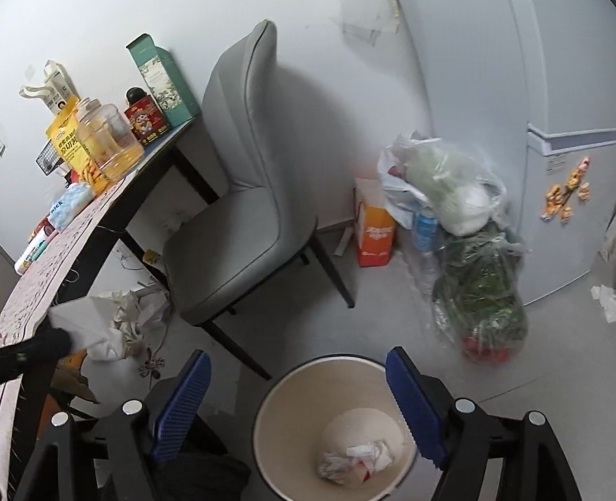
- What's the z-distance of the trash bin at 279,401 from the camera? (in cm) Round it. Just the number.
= 41
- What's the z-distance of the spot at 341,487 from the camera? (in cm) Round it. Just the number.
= 42
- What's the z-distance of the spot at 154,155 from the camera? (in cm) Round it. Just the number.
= 54
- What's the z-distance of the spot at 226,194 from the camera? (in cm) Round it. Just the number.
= 95
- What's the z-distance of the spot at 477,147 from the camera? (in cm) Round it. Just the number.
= 63
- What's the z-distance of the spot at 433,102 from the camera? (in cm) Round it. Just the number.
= 76
